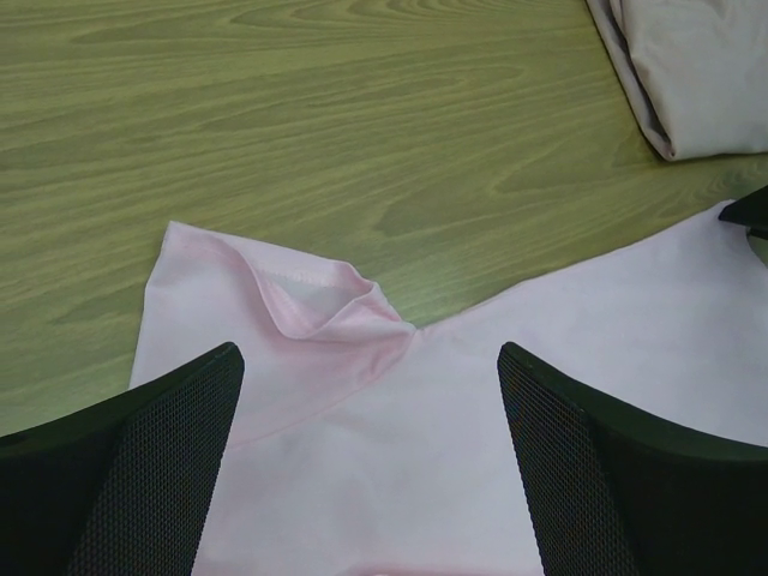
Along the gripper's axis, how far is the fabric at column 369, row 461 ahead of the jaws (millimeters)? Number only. 19
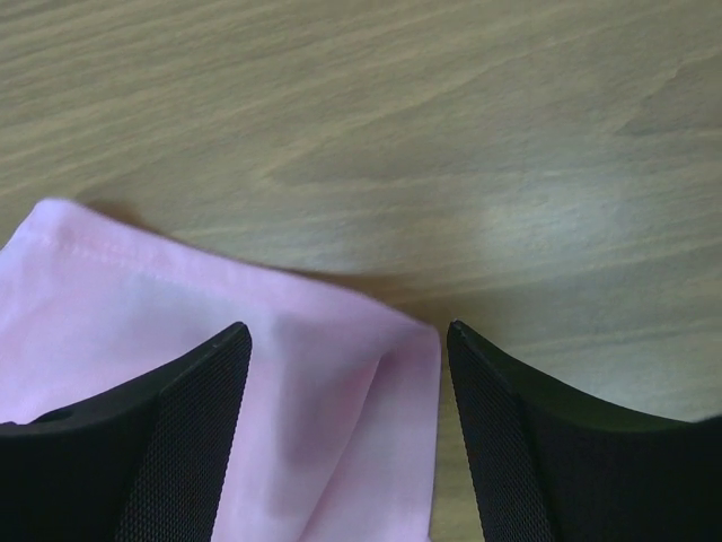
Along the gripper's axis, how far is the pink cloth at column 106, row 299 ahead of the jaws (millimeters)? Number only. 31
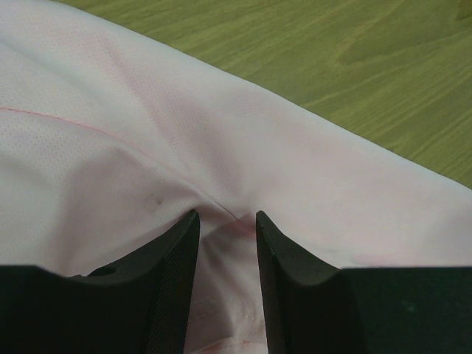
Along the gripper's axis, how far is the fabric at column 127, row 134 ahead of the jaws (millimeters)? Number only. 22
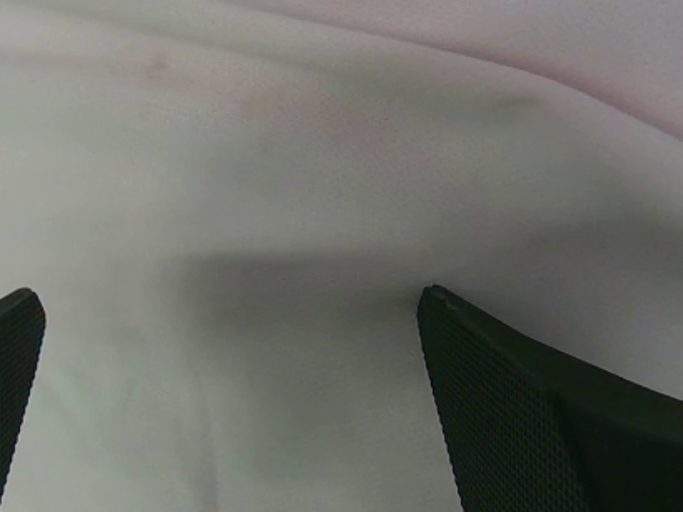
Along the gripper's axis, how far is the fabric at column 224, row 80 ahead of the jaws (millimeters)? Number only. 49
